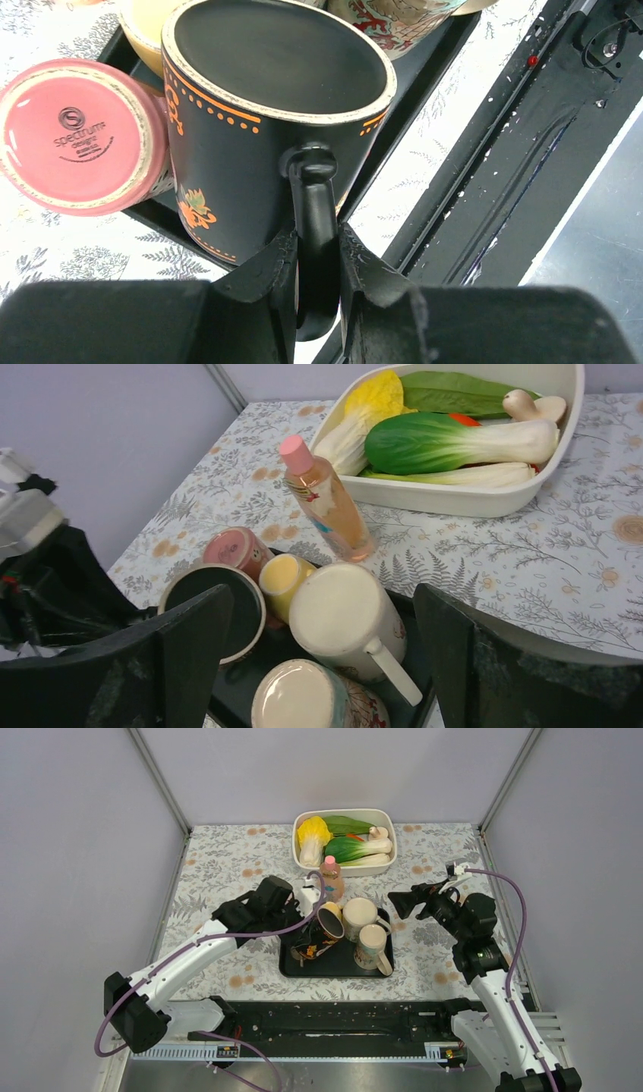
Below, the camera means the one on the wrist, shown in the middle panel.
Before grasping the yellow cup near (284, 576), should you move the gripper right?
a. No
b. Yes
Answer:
a. No
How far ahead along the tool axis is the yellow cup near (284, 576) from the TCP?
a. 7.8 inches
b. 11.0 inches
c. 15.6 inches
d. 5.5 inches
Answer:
d. 5.5 inches
